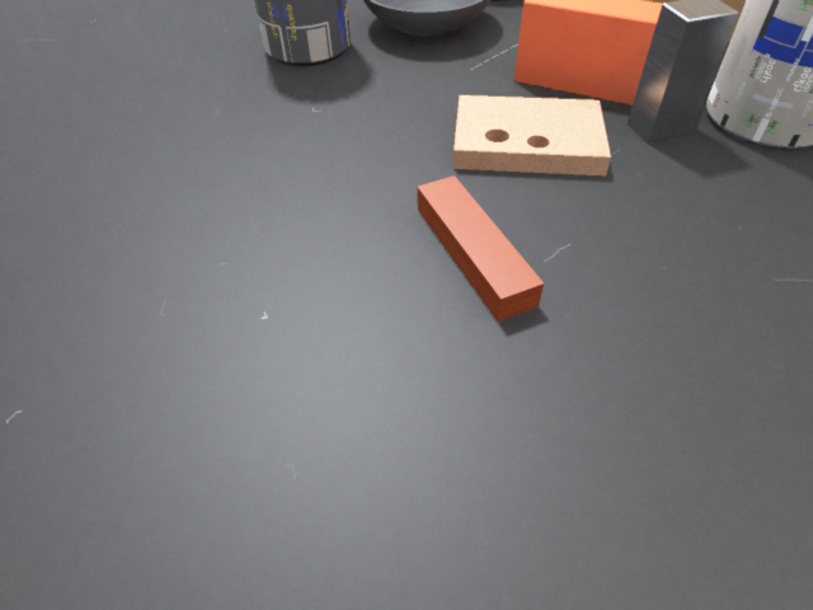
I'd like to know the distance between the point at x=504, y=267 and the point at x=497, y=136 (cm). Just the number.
11.9
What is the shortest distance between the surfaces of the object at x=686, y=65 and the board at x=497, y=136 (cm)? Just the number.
1.9
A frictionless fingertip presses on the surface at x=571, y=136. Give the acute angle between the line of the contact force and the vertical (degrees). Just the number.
0
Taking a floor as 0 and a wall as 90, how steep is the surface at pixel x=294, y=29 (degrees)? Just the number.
90
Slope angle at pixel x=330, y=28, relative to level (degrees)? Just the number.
90
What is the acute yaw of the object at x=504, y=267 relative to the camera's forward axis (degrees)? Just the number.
22
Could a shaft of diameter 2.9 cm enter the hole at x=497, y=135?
no
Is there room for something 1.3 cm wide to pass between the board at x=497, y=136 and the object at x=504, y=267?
yes
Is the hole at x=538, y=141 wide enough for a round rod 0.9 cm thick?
yes
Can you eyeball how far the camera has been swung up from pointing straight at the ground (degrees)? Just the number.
41
